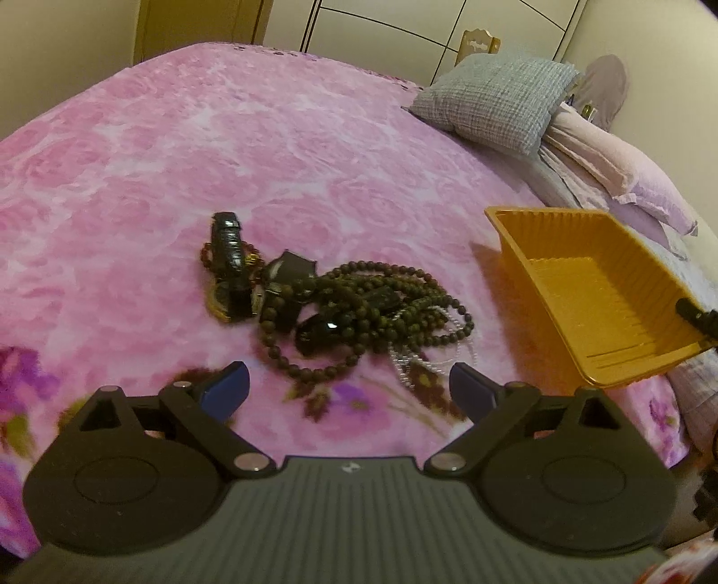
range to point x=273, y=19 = 1.526 m
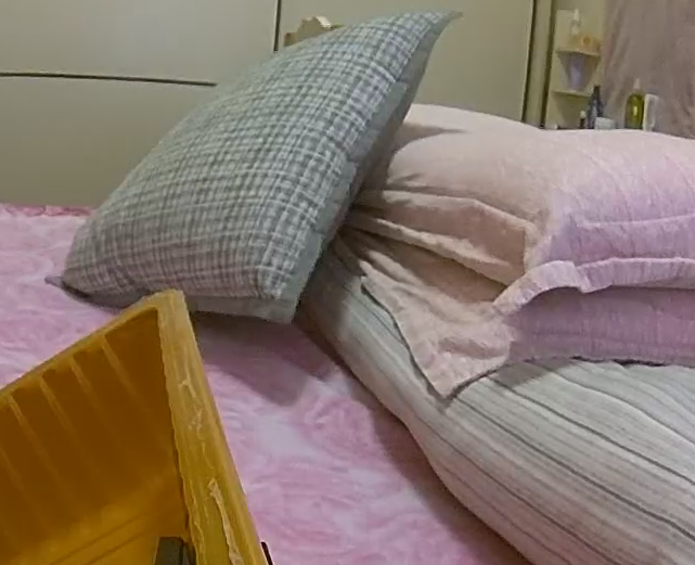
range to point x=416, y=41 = 0.826 m
